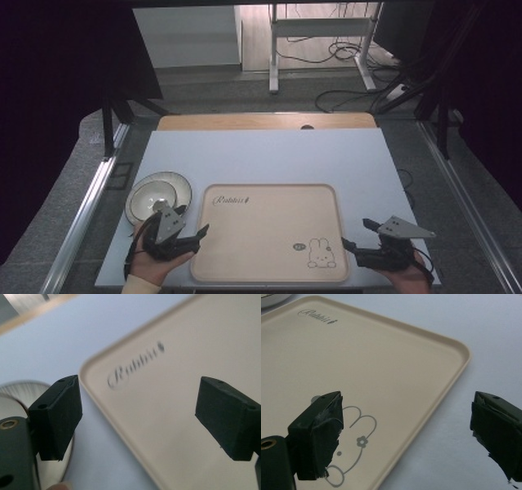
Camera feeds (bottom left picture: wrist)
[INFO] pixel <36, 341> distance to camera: 33.0 centimeters
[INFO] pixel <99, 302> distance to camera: 37.2 centimeters
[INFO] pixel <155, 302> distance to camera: 33.5 centimeters
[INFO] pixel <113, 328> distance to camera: 31.3 centimeters
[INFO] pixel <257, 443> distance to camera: 7.5 centimeters
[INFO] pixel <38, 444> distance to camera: 7.6 centimeters
